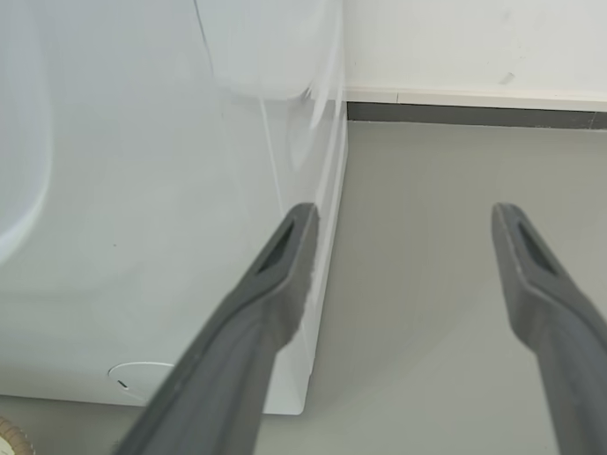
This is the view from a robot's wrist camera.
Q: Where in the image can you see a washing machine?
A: <100, 143>
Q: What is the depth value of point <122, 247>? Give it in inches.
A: 11 in, roughly.
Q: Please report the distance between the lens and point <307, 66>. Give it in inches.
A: The camera is 16 in from point <307, 66>.
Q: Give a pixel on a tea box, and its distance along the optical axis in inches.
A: I don't see any tea box in this image.
